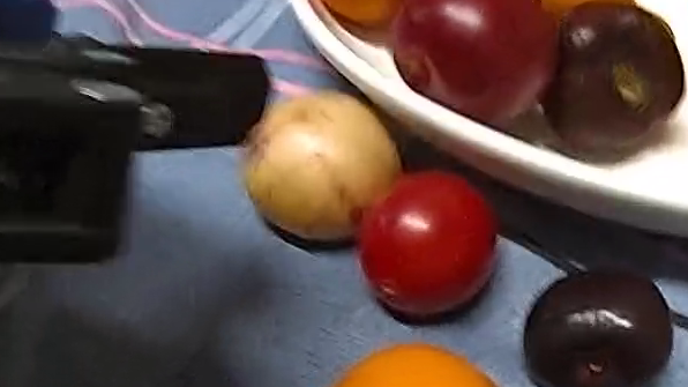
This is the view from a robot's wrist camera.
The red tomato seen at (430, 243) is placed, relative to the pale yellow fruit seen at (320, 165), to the right in this shot.
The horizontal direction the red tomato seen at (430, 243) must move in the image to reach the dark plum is right.
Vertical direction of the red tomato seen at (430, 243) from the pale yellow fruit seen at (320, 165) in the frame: down
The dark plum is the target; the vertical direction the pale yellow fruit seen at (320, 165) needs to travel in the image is down.
